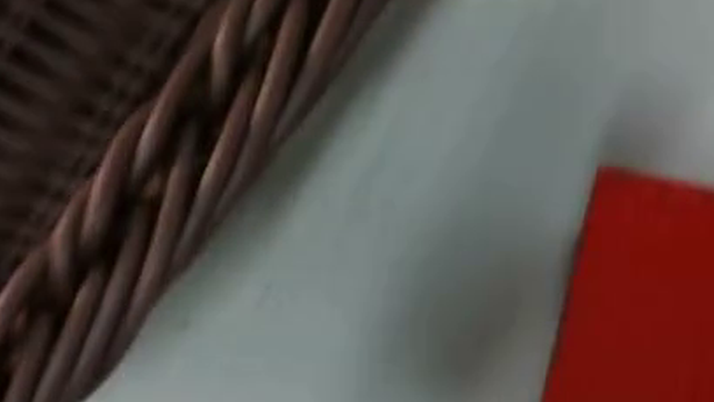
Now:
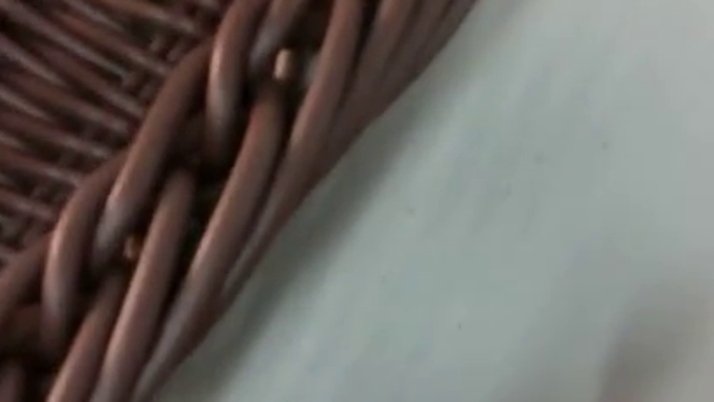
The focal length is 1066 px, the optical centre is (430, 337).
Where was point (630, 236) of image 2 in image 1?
[623, 74]
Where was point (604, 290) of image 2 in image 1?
[600, 119]
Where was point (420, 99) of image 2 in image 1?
out of view
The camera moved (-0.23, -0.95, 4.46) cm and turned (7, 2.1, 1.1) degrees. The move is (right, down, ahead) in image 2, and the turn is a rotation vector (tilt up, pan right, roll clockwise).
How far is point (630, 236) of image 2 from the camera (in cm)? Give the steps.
Same point in image 1: (623, 74)
Lens distortion: small
With the camera's turn undone = (623, 74) rotated by (-7, -2.1, -1.1) degrees = (575, 207)
Disparity in x = 575 - 630 = -55 px
Pixels from centre = 575 - 430 = 145 px
Depth = (focal length × move right - pixels from centre × move ahead) / disparity = (1066 × (-0.23) - 145 × 4.46) / (-55) = (-245.18 - 646.7) / (-55) = -891.88 / (-55) = 16.2 cm
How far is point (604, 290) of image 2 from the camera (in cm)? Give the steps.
Same point in image 1: (600, 119)
Lens distortion: small
With the camera's turn undone = (600, 119) rotated by (-7, -2.1, -1.1) degrees = (555, 250)
Disparity in x = 555 - 604 = -49 px
Pixels from centre = 555 - 430 = 125 px
Depth = (focal length × move right - pixels from centre × move ahead) / disparity = (1066 × (-0.23) - 125 × 4.46) / (-49) = (-245.18 - 557.5) / (-49) = -802.68 / (-49) = 16.4 cm
